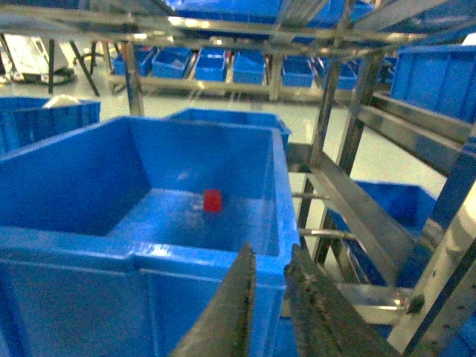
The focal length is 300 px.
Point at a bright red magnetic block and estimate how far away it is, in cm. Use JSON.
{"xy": [212, 196], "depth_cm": 61.8}
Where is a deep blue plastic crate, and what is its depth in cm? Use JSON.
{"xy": [27, 123], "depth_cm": 73.0}
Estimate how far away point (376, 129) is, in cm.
86.5
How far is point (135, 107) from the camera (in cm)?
102.7
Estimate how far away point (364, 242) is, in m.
0.602
